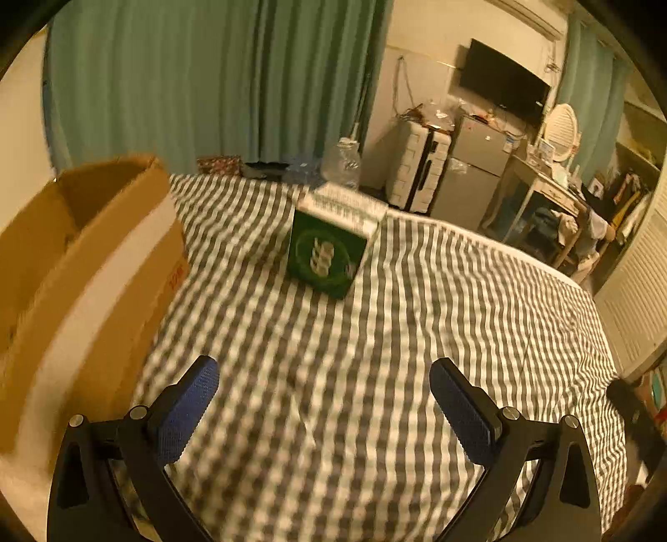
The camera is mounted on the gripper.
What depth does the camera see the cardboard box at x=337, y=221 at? 21.5 cm
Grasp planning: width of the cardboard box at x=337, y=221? 7.2 cm
